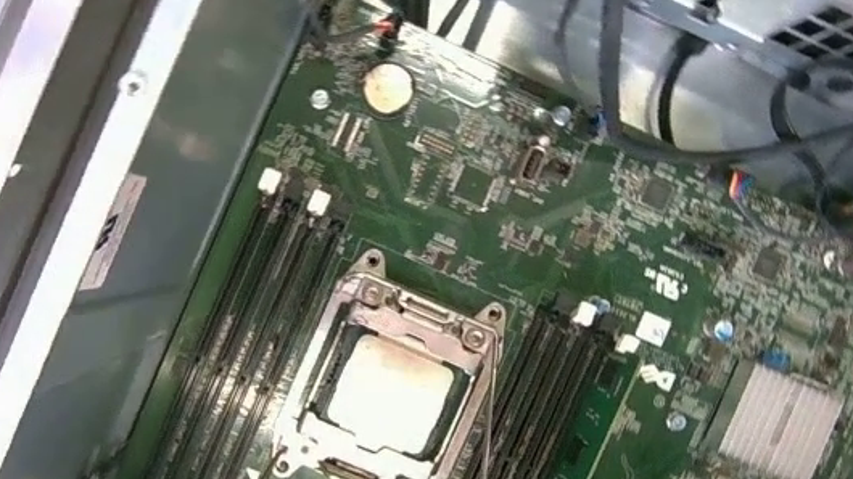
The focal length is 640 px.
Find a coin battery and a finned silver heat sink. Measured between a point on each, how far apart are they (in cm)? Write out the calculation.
Coin battery: at (385, 85), depth: about 26.0 cm
Finned silver heat sink: at (779, 423), depth: about 26.7 cm
Difference in the image plane: about 21.8 cm
Depth difference = 26.7 - 26.0 = 0.7 cm
Straight-line distance = sqrt(difference in the image plane^2 + depth difference^2) = sqrt(21.8^2 + 0.7^2) = 21.8 cm
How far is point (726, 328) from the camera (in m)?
0.270
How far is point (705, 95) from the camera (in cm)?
28.7
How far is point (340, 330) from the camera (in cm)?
26.2
